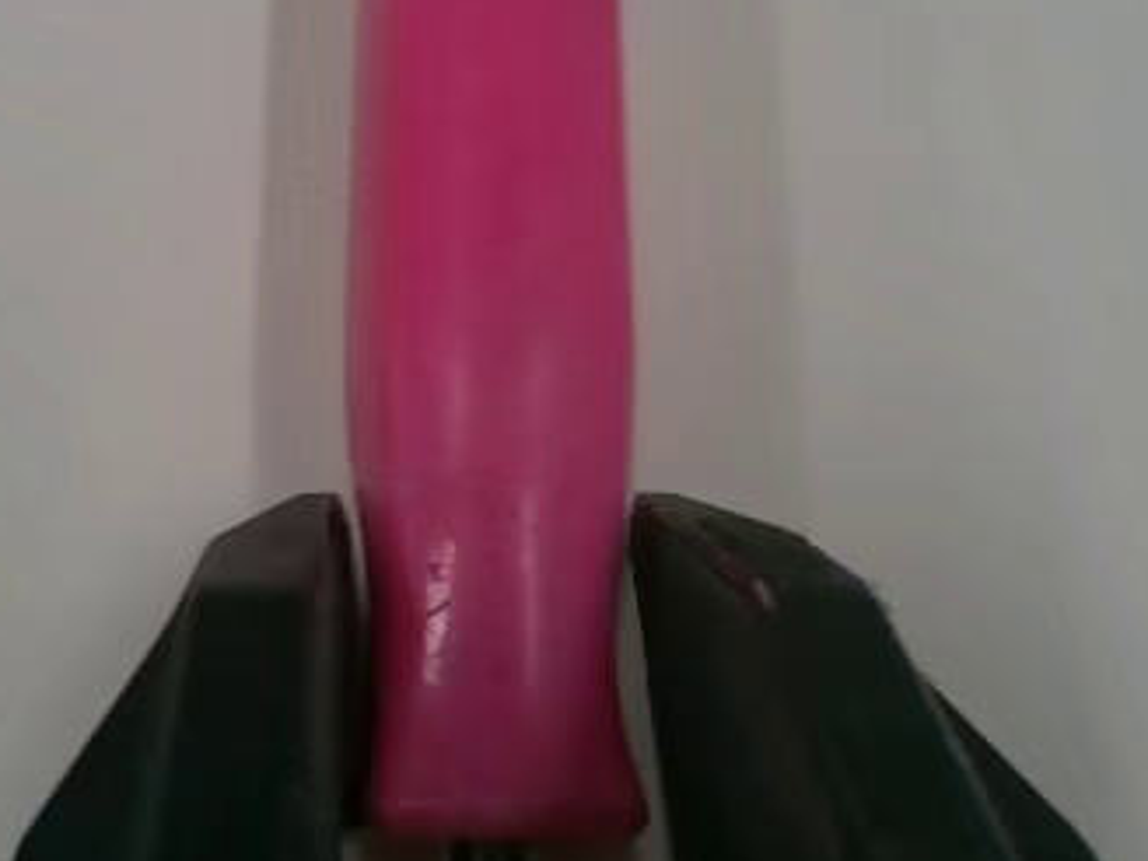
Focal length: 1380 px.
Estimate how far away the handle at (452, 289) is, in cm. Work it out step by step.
Actual size ≈ 2.0 cm
Edges: (350, 292), (627, 284)
Apparent size = √((627 - 350)² + (292 - 284)²) = 277 px
Distance = focal length · actual size / apparent size = 1380 · 2.0 / 277 = 10.0 cm
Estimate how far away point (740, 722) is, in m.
0.075
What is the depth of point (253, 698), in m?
0.071
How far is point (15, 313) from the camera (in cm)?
10.8
